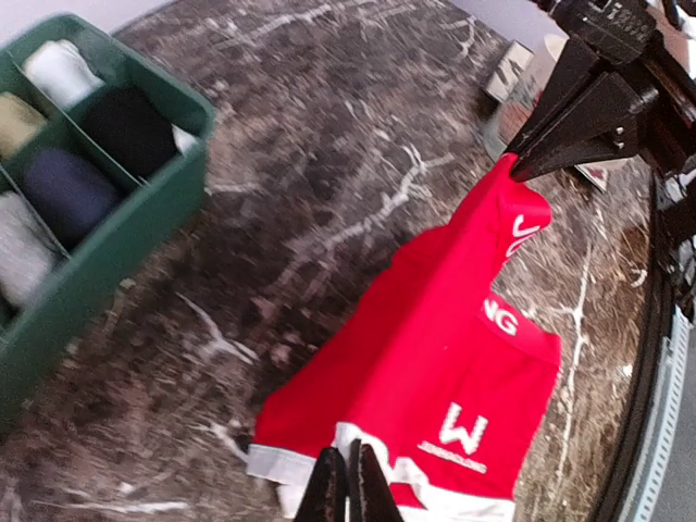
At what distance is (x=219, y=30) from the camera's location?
354 millimetres

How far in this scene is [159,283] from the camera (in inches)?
9.53

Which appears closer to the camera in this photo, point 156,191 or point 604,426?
point 156,191

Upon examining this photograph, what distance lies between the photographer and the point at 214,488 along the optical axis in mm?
201

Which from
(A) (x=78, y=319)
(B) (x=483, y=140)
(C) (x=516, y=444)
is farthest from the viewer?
(B) (x=483, y=140)

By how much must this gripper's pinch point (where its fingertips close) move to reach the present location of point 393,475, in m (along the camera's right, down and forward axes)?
(0.034, 0.090, 0.130)

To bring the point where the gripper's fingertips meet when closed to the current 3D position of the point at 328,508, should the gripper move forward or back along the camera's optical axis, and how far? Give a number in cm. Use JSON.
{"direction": "back", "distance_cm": 2.8}

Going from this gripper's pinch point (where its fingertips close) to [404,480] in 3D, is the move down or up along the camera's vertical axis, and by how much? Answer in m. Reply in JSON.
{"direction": "down", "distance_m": 0.095}

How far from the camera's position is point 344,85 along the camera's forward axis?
358 millimetres

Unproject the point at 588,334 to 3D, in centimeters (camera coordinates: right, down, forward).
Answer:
(25.5, 7.3, 31.7)

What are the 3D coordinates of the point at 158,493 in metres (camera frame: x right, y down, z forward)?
(-0.116, 0.149, 0.190)

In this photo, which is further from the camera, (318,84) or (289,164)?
(318,84)

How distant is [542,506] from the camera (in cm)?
24.1

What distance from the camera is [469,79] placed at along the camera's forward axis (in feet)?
1.38

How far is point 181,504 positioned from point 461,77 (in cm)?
52.0

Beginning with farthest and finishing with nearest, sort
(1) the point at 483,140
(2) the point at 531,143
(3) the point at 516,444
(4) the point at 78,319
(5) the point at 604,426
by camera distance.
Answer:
(1) the point at 483,140 > (5) the point at 604,426 > (3) the point at 516,444 > (4) the point at 78,319 > (2) the point at 531,143

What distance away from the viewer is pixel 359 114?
34.6cm

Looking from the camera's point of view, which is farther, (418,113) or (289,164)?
(418,113)

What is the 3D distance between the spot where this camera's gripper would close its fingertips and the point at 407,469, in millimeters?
166

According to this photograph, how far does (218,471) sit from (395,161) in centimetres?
29.1

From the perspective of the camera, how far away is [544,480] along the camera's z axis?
25.0cm

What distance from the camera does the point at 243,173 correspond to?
0.29 meters

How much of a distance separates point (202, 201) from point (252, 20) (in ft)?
0.87

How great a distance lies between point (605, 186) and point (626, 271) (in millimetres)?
128

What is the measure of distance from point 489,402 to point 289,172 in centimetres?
24.6

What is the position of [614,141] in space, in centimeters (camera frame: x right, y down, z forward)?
(12.8, -5.6, 13.4)

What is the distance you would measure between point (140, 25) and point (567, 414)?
61.2 cm
